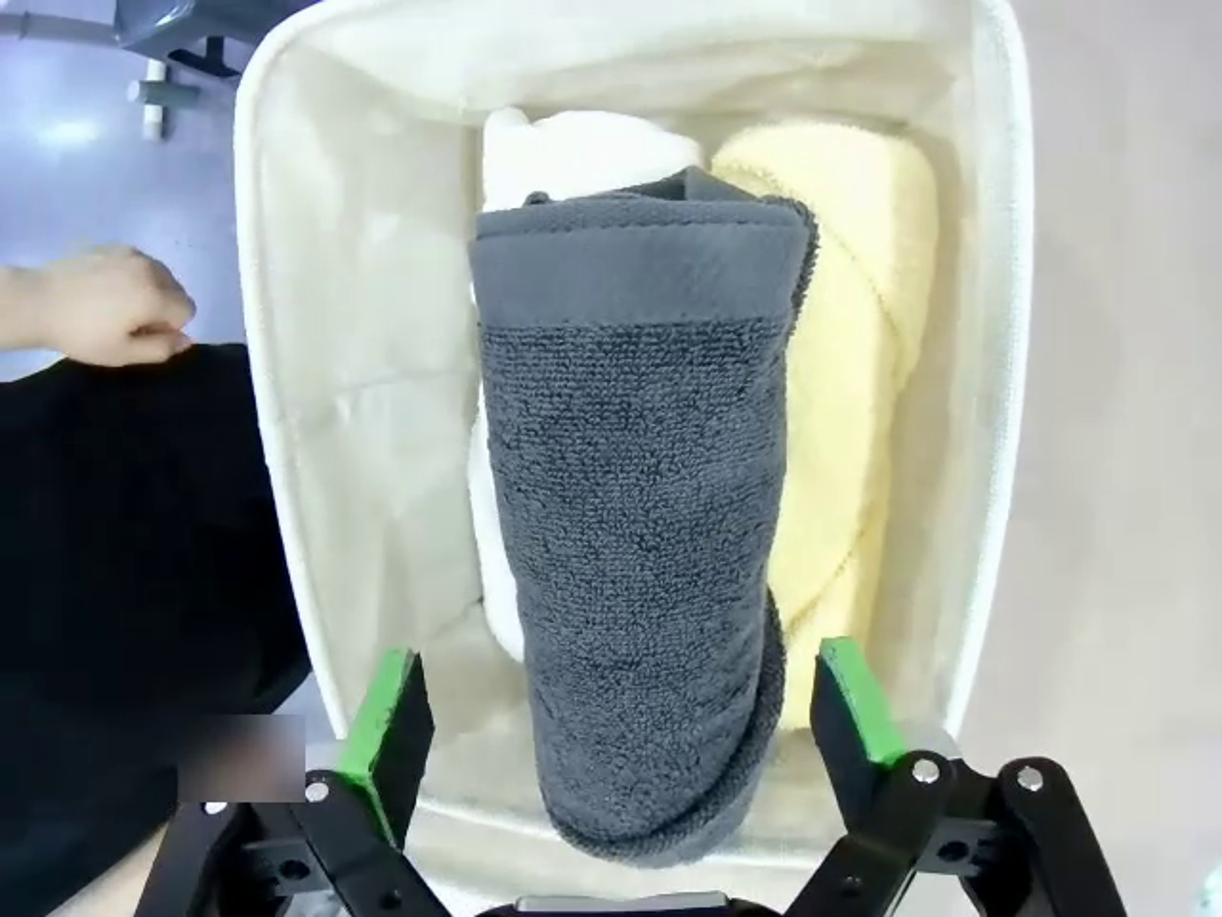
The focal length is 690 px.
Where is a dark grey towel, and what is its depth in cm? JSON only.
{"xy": [638, 535], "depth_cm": 15.7}
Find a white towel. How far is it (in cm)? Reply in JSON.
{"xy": [573, 163], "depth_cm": 20.9}
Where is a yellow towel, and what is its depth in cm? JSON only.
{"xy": [848, 344], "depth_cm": 20.1}
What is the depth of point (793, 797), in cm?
23.5
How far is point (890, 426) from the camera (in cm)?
21.6
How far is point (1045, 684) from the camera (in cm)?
28.6
